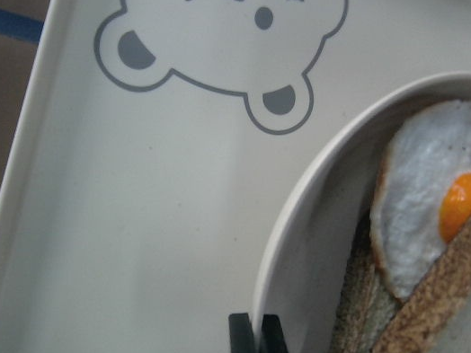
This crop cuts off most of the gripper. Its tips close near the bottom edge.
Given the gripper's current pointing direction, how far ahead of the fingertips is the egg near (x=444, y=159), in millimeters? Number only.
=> 15
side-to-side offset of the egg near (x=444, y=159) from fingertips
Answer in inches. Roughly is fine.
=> 3 right
